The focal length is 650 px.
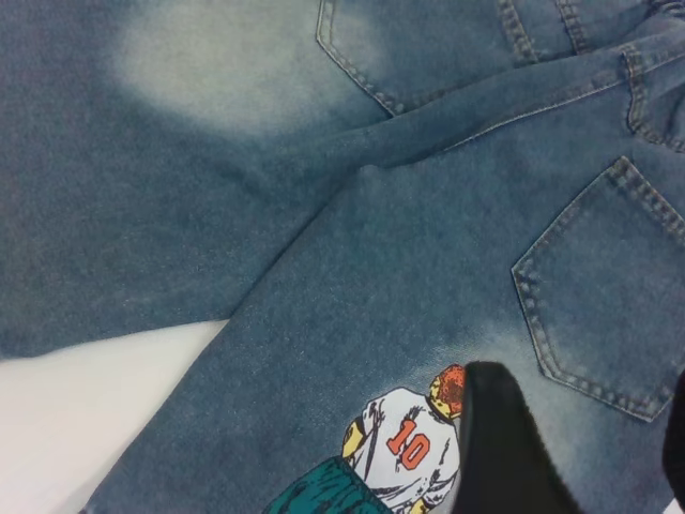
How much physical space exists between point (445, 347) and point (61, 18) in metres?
0.285

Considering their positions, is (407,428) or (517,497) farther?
(407,428)

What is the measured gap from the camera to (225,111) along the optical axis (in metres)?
0.384

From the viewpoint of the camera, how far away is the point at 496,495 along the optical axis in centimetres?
8.2

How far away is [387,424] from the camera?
345mm

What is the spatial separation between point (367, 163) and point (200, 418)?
17.2 cm

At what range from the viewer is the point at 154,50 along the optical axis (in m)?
0.384

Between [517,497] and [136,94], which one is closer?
[517,497]

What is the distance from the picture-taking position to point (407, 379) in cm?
35.6

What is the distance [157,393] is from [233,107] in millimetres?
168

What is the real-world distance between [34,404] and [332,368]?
0.147 meters

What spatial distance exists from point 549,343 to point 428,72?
0.607 feet

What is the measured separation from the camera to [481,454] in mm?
92

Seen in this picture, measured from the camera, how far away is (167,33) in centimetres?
38.9

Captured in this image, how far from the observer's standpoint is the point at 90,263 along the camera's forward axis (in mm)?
340

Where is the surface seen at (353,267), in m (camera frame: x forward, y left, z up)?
(0.365, -0.002, -0.001)

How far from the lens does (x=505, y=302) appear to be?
388mm

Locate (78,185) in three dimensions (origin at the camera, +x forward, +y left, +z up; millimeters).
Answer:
(350, 143, 42)

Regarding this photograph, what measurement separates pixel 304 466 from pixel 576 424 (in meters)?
0.162

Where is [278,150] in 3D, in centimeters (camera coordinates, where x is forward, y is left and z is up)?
(38.3, 4.1, 6.7)

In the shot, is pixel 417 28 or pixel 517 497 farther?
pixel 417 28
